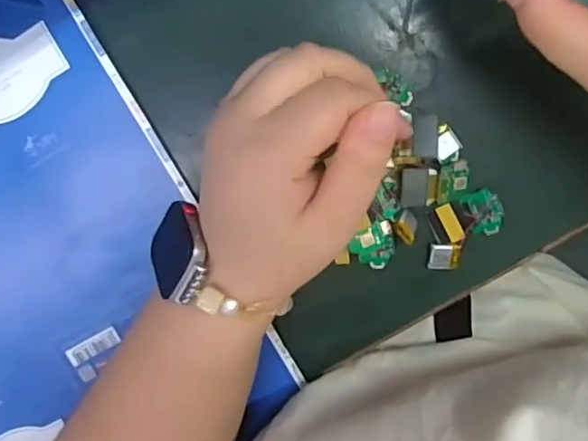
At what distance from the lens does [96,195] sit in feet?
1.074

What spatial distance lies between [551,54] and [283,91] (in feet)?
0.336

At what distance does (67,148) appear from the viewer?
0.317 meters

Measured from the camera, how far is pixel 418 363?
339mm

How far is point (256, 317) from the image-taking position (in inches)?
10.23

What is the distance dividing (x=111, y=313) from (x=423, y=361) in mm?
184

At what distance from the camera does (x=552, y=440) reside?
0.773ft

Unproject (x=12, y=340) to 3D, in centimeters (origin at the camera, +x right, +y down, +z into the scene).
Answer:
(-17.0, 6.9, 35.3)

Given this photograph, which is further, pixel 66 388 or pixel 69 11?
pixel 66 388

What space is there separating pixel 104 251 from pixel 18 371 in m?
0.095

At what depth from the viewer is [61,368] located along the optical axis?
353 mm

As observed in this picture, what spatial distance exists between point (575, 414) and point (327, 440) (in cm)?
10.3

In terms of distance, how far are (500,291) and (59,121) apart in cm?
29.3

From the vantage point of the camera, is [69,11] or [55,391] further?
[55,391]

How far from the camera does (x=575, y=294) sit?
1.232 ft

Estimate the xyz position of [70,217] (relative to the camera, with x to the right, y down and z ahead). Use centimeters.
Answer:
(-13.1, -0.4, 33.2)

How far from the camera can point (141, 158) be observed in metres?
0.316

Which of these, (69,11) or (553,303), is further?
(553,303)

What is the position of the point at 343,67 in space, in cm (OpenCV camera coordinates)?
(2.0, -6.5, 23.0)

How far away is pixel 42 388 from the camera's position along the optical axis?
1.181 ft

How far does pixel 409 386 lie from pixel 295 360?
0.226ft
